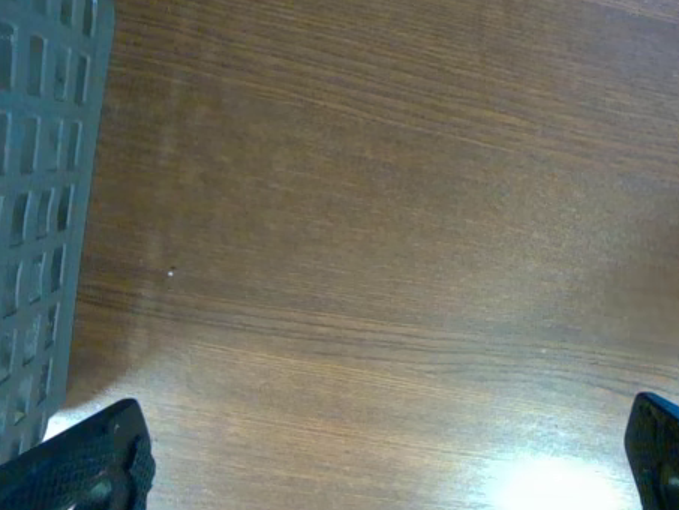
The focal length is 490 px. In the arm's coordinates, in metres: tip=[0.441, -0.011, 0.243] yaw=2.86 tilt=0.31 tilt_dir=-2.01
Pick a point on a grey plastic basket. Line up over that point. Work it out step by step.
Grey plastic basket: pixel (8, 35)
Going straight down, the gripper lands at: (372, 246)
Gap right in the image ~ -0.162 m
Gap up in the image ~ 0.109 m
Image right, in the arm's axes = (cos(yaw), sin(yaw)) = (cos(2.86), sin(2.86)) = (-0.961, 0.278)
Image up, in the arm's axes = (-sin(yaw), cos(yaw)) = (-0.278, -0.961)
Move = gap right * image right + gap up * image up = -0.162 * (-0.961, 0.278) + 0.109 * (-0.278, -0.961) = (0.125, -0.150) m
Goal = tip + move = (0.441, -0.011) + (0.125, -0.150) = (0.566, -0.161) m
Distance to move = sqrt(0.125**2 + (-0.150)**2) = 0.195 m
Lined up already (within 0.02 m)? 0.195 >= 0.02, so no
